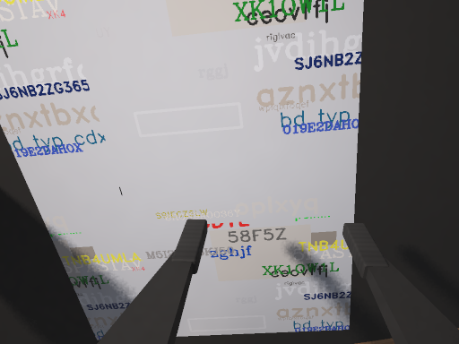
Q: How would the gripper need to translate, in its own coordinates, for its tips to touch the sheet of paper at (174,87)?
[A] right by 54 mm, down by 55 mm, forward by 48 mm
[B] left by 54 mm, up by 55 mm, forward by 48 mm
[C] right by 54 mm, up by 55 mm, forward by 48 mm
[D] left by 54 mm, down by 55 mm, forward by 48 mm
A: [B]
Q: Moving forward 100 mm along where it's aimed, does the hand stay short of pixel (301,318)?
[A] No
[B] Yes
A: [A]
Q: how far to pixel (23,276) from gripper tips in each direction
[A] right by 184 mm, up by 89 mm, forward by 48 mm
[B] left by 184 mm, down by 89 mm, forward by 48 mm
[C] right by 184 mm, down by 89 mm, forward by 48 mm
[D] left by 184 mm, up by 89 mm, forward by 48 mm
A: [B]
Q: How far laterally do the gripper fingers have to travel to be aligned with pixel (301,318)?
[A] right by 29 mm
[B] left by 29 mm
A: [A]
